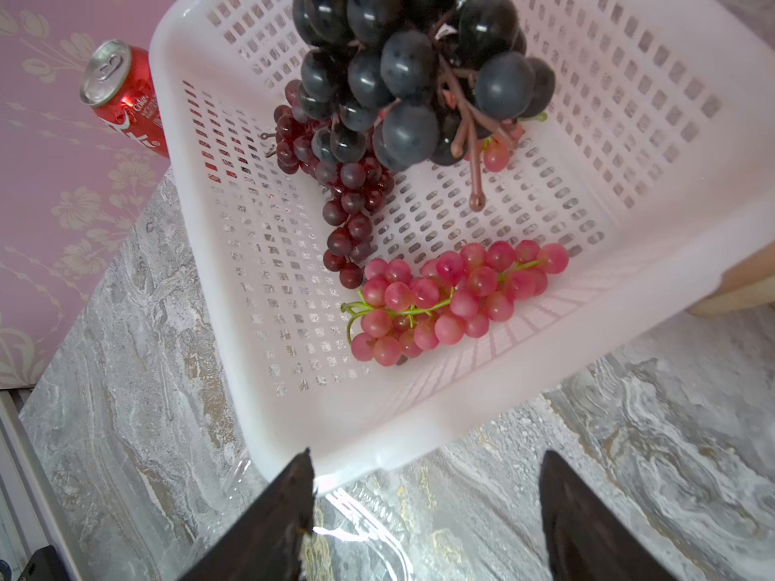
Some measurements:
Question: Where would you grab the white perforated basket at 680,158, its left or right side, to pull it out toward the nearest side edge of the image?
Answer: Right

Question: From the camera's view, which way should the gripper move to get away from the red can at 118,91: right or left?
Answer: Right

